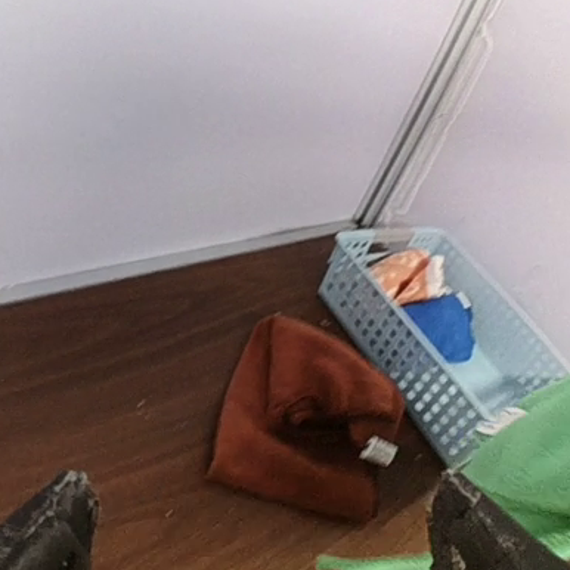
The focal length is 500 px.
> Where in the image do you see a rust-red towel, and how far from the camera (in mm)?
(301, 417), 406 mm
